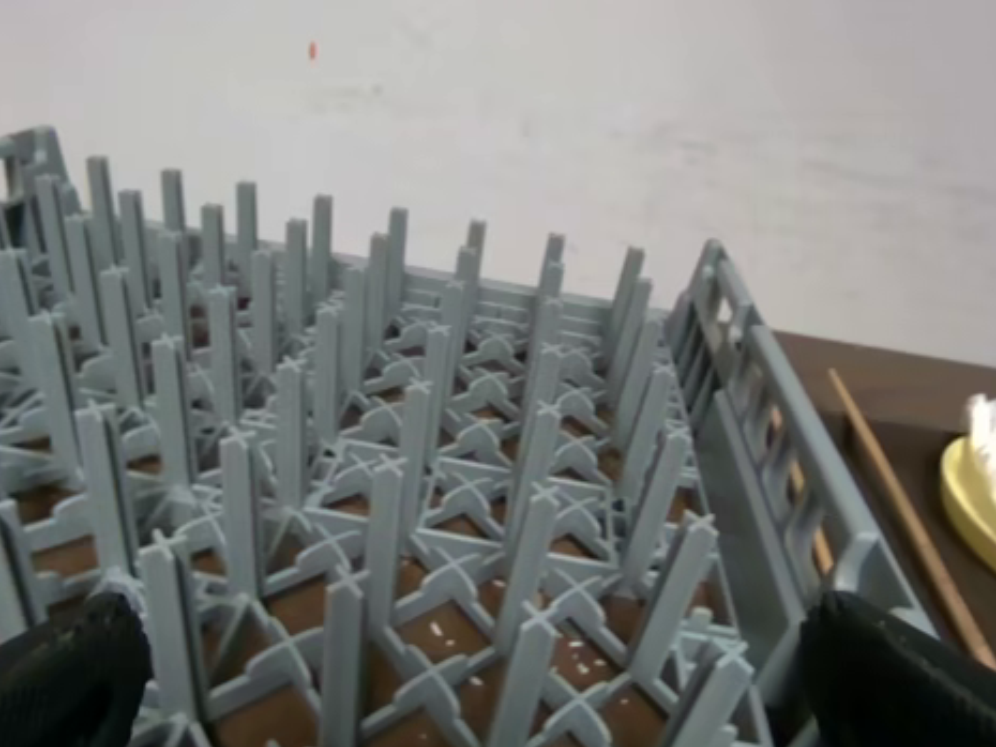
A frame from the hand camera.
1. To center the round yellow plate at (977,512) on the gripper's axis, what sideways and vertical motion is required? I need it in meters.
The in-plane displacement from the gripper axis to the round yellow plate at (977,512) amounts to 0.284 meters to the right and 0.159 meters down.
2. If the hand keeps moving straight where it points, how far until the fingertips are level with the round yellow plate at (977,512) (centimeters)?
The round yellow plate at (977,512) is 24.3 centimeters ahead.
